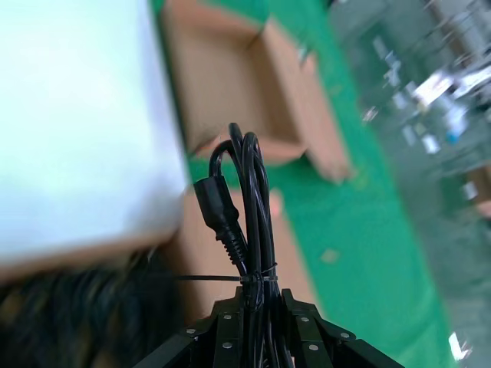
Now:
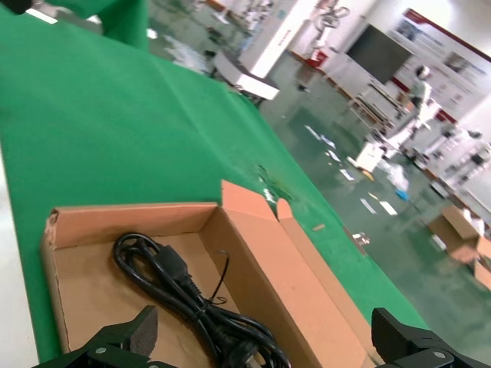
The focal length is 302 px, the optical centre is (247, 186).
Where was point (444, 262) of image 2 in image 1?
[466, 211]
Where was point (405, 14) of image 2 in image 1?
out of view
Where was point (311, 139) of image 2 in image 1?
[375, 58]
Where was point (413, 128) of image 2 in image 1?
out of view
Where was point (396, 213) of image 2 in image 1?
[436, 154]
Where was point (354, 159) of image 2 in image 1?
[414, 88]
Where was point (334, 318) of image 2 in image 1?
[318, 135]
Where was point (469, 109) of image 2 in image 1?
out of view
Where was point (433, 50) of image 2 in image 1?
out of view
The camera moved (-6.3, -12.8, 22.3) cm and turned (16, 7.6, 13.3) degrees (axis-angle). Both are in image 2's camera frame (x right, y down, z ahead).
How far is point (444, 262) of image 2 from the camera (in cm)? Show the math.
In image 1: (466, 211)
Lens distortion: small
Corrected for the turn = (466, 211) rotated by (-16, -7.6, -13.3) degrees = (426, 248)
Parallax in x = 426 - 444 = -18 px
Pixels from centre = 426 - 247 = 179 px
Depth = (focal length * move right - pixels from centre * move ahead) / parallax = (302 * (-6.3) - 179 * 22.3) / (-18) = (-1902.6 - 3991.7) / (-18) = -5894.3 / (-18) = 327.5 cm
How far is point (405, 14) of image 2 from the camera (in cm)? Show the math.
In image 1: out of view, so can't triangulate
Depth by eye: about 530.2 cm
